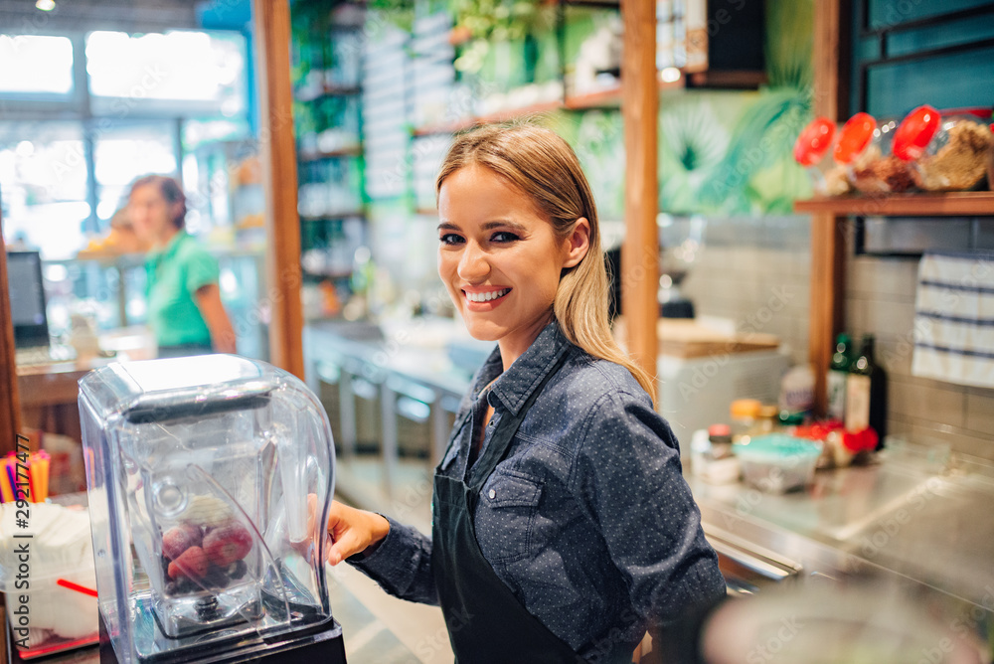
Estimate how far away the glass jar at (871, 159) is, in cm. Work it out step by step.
Edge pixels: (865, 112), (865, 194)
True span ≈ 23.9 cm
Apparent span = 194 − 112 = 82 px
Focal length ≈ 800 px
Distance from the camera = focal length × true span / apparent span = 800 × 23.9 / 82 = 233.2 cm
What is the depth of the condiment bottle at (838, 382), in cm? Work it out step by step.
Edge pixels: (845, 332), (832, 417)
True span ≈ 30.1 cm
Apparent span = √((845 − 832)² + (417 − 332)²) = 86 px
Distance from the camera = focal length × true span / apparent span = 800 × 30.1 / 86 = 280.0 cm
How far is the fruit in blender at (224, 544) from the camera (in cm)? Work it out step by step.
Edge pixels: (205, 554), (250, 533)
True span ≈ 6.4 cm
Apparent span = √((250 − 205)² + (554 − 533)²) = 50 px
Distance from the camera = focal length × true span / apparent span = 800 × 6.4 / 50 = 102.4 cm
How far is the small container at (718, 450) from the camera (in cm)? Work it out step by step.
Edge pixels: (715, 424), (715, 485)
True span ≈ 19.7 cm
Apparent span = 485 − 424 = 61 px
Distance from the camera = focal length × true span / apparent span = 800 × 19.7 / 61 = 258.4 cm
